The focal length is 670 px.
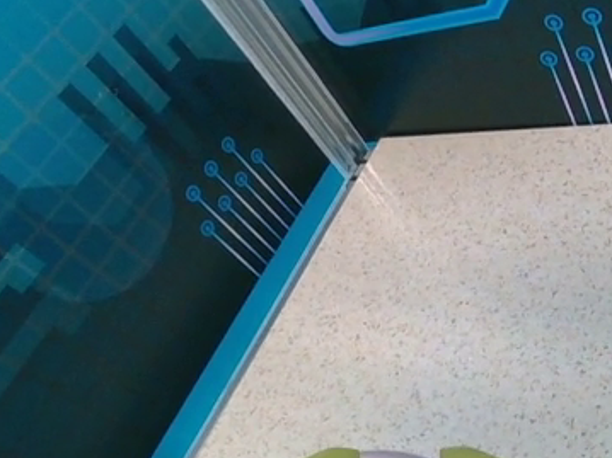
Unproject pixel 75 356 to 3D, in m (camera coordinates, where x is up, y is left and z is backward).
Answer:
(-0.124, 0.221, -0.677)

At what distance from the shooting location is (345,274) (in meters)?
0.73

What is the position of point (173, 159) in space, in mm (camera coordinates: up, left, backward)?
(75, 140, -741)

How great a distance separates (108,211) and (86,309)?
0.321 feet

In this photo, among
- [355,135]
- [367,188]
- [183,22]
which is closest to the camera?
[183,22]

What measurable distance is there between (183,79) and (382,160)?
0.828 ft

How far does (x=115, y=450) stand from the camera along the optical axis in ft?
2.32

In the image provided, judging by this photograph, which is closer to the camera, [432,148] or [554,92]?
[554,92]

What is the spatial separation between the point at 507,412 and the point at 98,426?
1.353 ft

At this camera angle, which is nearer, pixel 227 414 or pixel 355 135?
pixel 227 414

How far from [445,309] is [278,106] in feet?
1.17

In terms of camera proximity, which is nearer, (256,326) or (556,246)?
(556,246)

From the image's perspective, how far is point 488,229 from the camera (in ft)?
2.12

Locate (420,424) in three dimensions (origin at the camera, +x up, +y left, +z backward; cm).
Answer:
(-16.4, -9.6, -54.9)

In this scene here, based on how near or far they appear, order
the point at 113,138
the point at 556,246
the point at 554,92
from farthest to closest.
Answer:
the point at 113,138
the point at 554,92
the point at 556,246

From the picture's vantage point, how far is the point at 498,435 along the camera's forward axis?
1.641ft

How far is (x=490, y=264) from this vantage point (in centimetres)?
61.4

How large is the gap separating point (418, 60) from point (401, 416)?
14.94 inches

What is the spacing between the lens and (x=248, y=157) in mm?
808

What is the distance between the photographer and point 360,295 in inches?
27.27

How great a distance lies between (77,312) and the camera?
0.68m

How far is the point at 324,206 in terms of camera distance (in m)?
0.84

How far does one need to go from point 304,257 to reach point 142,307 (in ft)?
0.62
